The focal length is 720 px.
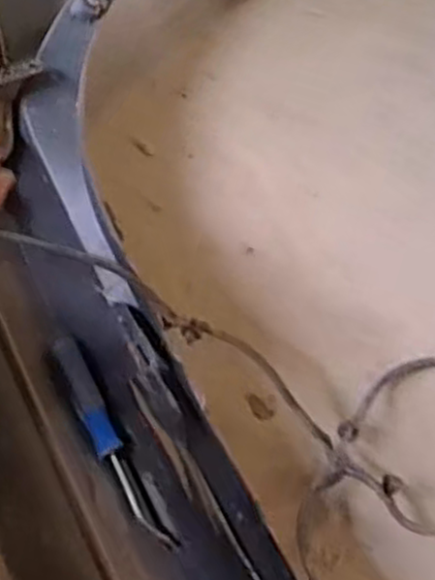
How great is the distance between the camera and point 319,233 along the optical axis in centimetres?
76.1

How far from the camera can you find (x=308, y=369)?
0.699 m

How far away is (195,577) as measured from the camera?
61.5cm

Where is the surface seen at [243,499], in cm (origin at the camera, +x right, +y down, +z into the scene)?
(1.7, 14.7, 57.5)

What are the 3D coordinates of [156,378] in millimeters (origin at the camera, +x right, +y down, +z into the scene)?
(-50, 66, 599)

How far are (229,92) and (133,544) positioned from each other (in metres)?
0.475

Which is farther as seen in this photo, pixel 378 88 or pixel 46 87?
pixel 378 88

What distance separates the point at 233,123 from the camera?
80.8cm

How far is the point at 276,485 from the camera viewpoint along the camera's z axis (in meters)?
0.654

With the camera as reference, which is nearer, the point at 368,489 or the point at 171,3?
the point at 368,489

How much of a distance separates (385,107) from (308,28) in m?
0.138

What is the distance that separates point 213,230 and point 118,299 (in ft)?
0.572

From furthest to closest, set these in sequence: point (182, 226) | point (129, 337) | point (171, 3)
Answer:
1. point (171, 3)
2. point (182, 226)
3. point (129, 337)

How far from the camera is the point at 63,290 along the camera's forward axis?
2.099 feet

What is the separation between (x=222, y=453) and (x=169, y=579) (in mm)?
112

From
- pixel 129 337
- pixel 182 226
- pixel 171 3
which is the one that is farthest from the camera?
pixel 171 3

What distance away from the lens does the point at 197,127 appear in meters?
0.798

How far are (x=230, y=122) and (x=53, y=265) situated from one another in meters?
0.287

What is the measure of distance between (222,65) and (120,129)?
156mm

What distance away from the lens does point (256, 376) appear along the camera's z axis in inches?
26.70

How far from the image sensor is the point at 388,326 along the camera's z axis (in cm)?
72.9

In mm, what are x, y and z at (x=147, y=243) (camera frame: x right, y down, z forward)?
(-71, -48, 732)
